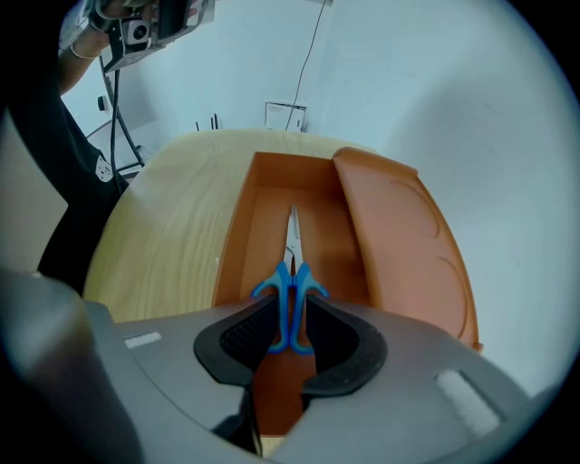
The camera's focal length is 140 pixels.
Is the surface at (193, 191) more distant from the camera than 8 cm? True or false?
true
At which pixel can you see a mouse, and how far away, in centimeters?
No mouse in view, so I can't say.
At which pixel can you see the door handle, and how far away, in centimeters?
This photo doesn't show any door handle.
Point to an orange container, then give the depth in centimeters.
(237, 227), 10.9 cm
